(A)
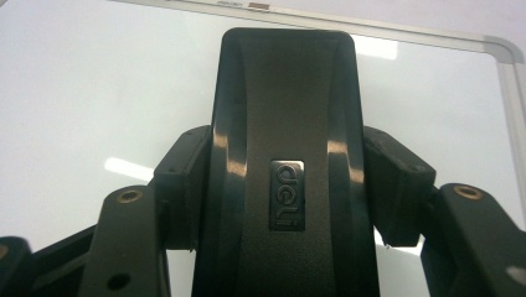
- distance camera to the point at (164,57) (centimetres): 21
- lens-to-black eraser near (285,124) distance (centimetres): 8
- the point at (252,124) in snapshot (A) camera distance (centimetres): 8
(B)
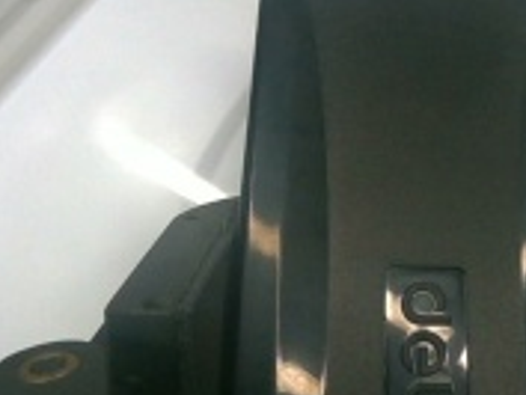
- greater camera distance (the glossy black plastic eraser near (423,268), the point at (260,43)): point at (260,43)
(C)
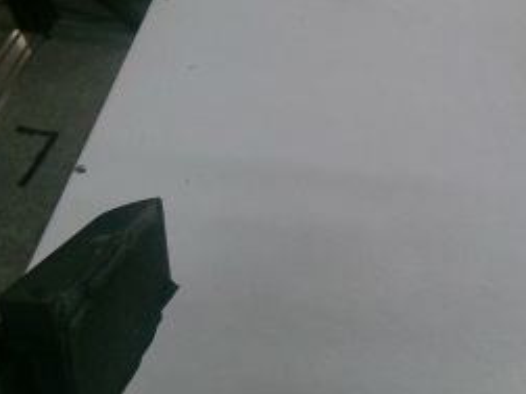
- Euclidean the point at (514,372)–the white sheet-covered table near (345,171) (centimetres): 10
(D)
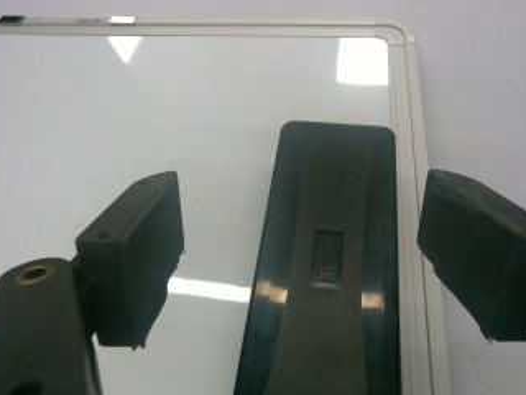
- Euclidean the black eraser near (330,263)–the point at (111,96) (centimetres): 18
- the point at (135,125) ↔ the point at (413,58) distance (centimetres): 18
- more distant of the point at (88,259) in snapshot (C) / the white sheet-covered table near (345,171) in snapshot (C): white sheet-covered table near (345,171) in snapshot (C)
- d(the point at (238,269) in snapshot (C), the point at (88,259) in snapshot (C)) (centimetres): 9
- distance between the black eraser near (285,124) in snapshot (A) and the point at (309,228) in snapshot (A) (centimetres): 3
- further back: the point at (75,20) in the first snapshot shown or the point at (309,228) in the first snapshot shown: point at (75,20) in the first snapshot shown
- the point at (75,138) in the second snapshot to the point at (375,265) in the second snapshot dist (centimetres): 8
